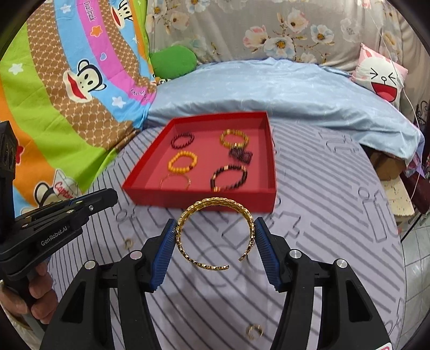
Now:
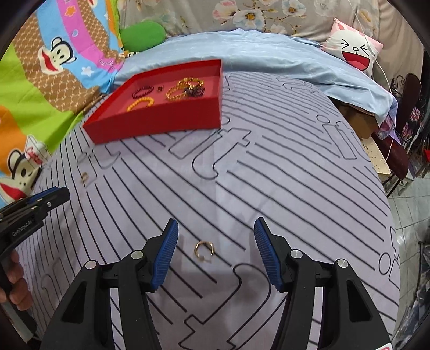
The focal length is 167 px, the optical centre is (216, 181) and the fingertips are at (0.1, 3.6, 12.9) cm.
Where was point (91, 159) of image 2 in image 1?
[133, 222]
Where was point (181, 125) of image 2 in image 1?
[234, 208]
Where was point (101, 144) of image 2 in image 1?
[143, 206]
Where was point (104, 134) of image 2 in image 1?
[146, 198]
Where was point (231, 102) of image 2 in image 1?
[280, 173]
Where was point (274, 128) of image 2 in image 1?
[321, 212]
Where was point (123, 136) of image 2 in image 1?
[168, 205]
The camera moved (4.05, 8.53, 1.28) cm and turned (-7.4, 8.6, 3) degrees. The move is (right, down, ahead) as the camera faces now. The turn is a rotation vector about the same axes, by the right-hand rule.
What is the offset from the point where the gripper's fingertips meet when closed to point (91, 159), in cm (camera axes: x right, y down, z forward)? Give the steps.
In image 1: (133, 222)
Lens distortion: too large to triangulate
Depth by eye ≈ 22.7 cm
Right of the camera ≈ -21.6 cm
Down from the camera ≈ -3.7 cm
From the fingertips = (right, down, depth) - fingertips = (-21.6, -3.7, 22.7) - (0.1, 3.6, 12.9) = (-21.7, -7.3, 9.8) cm
Is that point where the fingertips would close? no
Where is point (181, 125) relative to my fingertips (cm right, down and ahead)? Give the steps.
In image 1: (234, 208)
Lens distortion: small
Without the rotation = (234, 208) rotated by (7.4, -8.6, -3) degrees = (210, 186)
Disparity in y = 186 - 125 = 61 px
Pixels from centre = 186 - 181 = 5 px
Depth = (focal length · move down - pixels from centre · move ahead) / disparity = (167 · 8.53 - 5 · 1.28) / 61 = (1424.51 - 6.4) / 61 = 1418.11 / 61 = 23.2 cm
Right of the camera ≈ -5.1 cm
Down from the camera ≈ -8.1 cm
From the fingertips = (right, down, depth) - fingertips = (-5.1, -8.1, 23.2) - (0.1, 3.6, 12.9) = (-5.2, -11.7, 10.3) cm
Is that point where the fingertips would close? no
